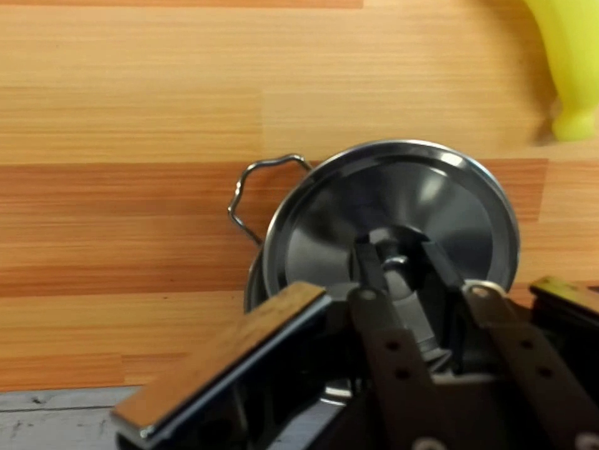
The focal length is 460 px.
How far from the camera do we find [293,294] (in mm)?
125

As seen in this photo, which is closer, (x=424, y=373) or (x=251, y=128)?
(x=424, y=373)

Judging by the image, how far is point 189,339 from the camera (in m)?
0.22

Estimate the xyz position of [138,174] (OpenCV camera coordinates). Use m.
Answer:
(-0.068, -0.021, 0.198)

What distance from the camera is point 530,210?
0.20 meters

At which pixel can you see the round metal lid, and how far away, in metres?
[388,188], 0.168 metres

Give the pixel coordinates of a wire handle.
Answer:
(233, 203)

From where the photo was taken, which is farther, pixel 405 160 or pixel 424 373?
pixel 405 160

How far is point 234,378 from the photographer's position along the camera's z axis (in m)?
0.09

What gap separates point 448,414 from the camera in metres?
0.08

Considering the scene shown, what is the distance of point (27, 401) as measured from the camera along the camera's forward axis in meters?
0.22

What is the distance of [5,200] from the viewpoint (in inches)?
7.92

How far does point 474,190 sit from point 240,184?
0.10 m

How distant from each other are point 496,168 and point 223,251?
0.13 m

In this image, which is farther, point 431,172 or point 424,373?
point 431,172

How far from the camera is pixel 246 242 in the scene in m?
0.21

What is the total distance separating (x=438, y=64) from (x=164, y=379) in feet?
0.52

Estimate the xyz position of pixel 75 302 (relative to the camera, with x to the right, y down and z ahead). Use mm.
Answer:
(-102, 36, 216)

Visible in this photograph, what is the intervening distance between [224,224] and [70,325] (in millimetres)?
89
